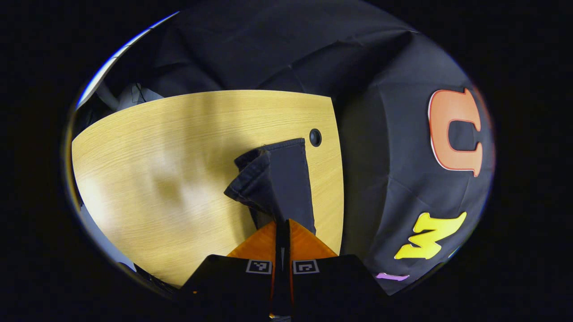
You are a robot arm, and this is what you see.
From this vantage point, how far off is the light wooden table near 170,148 (metres)?
Around 0.173 m.
Compare the depth of pixel 246,211 and the black cloth wall near 385,148; which is closer to the camera?
Pixel 246,211.
Need to know how much deeper pixel 369,105 is than pixel 319,243. (Unit: metres)
Around 0.282 m.
What's the z-distance of pixel 189,247 from the camera (metres)?
Around 0.185 m.
